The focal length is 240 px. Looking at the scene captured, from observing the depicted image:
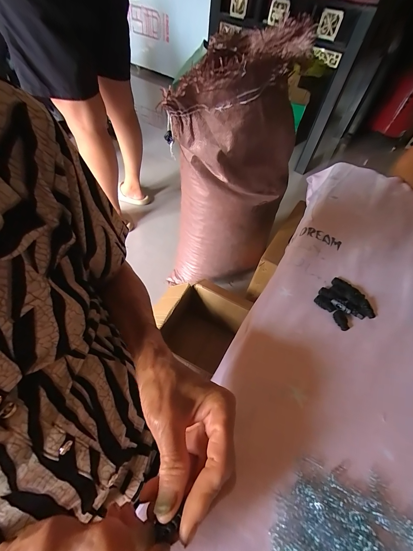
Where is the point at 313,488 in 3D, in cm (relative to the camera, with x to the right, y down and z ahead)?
(10.0, 20.0, 22.2)

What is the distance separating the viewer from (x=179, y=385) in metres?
0.192

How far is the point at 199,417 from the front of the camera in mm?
185

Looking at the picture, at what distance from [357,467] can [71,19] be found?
1.014 metres

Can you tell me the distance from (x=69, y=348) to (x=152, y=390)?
0.121 meters

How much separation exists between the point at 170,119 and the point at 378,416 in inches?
22.84

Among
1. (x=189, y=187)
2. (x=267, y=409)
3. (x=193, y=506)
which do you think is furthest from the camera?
(x=189, y=187)

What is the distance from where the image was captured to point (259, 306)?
0.342 meters

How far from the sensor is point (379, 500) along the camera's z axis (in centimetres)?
22.1

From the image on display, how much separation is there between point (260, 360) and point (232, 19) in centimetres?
147.4

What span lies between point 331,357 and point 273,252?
0.485 metres

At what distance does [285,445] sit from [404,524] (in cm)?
11.2

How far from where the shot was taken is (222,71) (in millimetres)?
378

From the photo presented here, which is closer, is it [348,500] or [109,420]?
[348,500]

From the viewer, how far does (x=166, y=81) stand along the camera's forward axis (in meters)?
2.015

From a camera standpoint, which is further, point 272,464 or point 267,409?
point 267,409

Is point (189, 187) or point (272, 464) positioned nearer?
point (272, 464)

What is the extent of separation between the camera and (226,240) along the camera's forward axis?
0.778 meters

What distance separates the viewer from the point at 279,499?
216mm

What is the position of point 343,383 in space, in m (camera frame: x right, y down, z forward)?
(0.164, 0.129, 0.283)

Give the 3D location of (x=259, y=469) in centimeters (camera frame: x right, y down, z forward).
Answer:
(5.2, 18.9, 23.0)

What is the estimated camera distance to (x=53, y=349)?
0.233 m

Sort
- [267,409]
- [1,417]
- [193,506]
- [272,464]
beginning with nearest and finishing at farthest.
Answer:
[193,506], [1,417], [272,464], [267,409]
